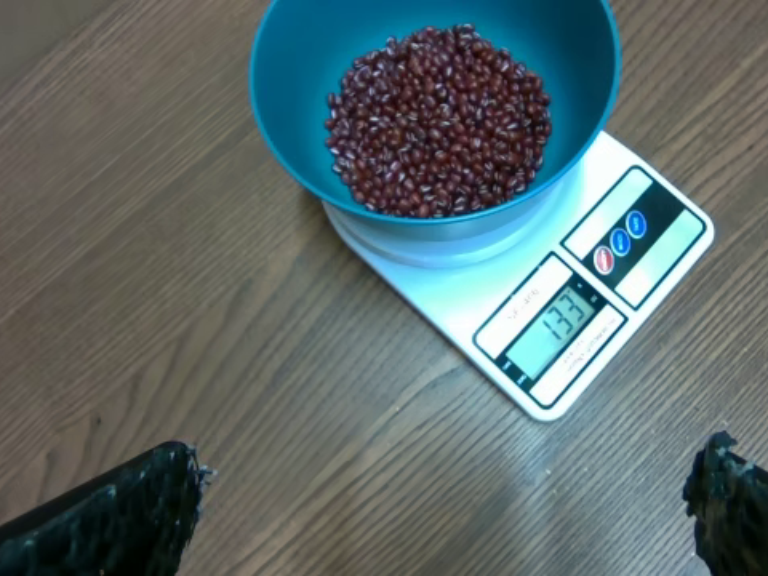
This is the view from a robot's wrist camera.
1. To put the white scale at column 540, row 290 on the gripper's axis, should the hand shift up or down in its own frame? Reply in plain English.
It's down in the gripper's frame.
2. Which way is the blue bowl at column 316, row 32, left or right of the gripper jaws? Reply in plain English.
Looks like left.
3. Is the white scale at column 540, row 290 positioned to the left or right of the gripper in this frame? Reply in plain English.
Looks like right.
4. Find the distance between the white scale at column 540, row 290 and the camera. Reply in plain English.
28.1 cm or so.
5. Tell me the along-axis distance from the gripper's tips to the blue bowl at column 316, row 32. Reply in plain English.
Close to 23.2 cm.
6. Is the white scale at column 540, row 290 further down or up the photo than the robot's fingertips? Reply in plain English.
The white scale at column 540, row 290 is further up in the photo.
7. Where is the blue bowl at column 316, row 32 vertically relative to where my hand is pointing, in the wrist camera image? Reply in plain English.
A correction of 7.4 cm up.
